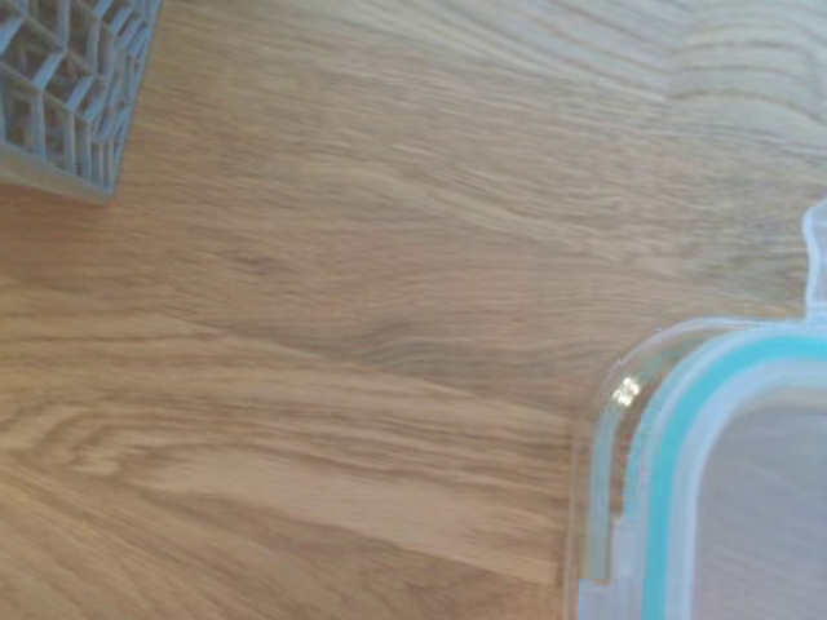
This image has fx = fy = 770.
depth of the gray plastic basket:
18.8 cm
